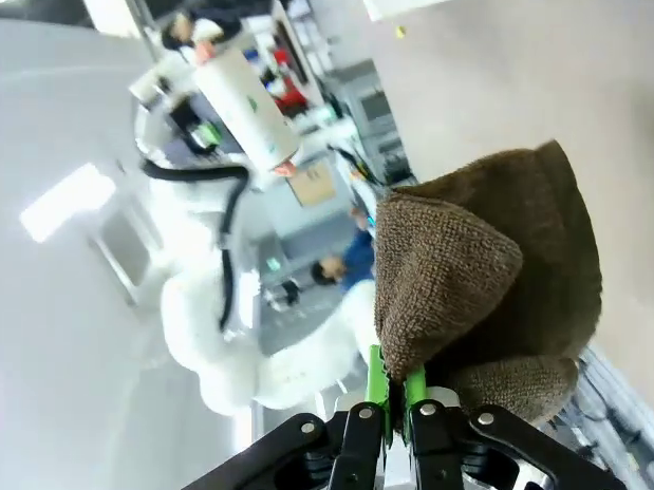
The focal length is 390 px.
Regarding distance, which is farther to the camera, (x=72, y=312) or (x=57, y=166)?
(x=57, y=166)

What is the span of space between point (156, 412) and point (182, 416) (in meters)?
0.299

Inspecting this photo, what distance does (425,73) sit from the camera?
0.491 m

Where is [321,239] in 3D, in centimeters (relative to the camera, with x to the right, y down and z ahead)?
(-7.9, -8.8, 577.4)

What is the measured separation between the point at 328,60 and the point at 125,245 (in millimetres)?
2270

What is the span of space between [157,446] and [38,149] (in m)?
2.145

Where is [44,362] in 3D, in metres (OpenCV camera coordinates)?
(-1.427, 0.587, 1.517)

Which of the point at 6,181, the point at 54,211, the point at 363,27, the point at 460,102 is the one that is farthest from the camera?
the point at 54,211

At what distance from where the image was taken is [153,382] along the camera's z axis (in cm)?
239.7

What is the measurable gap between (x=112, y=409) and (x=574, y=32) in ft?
8.003

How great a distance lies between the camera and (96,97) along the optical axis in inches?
124.63

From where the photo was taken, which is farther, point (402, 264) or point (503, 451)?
point (402, 264)

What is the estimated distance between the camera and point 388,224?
13.1cm

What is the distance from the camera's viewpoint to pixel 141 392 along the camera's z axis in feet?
7.229

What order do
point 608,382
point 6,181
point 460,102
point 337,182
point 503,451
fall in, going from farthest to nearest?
point 337,182, point 6,181, point 608,382, point 460,102, point 503,451

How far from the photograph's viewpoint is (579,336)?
0.125 meters

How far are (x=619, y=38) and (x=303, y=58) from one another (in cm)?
185.9

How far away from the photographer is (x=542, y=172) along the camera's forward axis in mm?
126

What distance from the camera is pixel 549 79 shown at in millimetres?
251

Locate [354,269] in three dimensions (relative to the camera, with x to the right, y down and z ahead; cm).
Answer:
(20.6, 18.5, 287.6)

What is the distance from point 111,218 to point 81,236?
0.502 m

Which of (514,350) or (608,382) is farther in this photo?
(608,382)

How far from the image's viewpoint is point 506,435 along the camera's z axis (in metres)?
0.080
